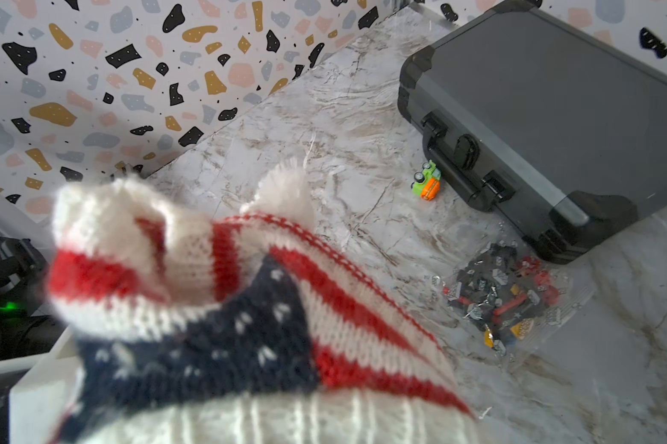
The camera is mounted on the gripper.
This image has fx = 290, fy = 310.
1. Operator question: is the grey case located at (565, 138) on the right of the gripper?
yep
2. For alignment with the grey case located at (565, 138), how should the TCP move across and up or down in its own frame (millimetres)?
302 mm right, 23 mm up
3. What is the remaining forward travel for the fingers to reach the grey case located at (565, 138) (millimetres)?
267 mm
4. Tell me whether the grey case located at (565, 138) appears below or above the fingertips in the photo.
above
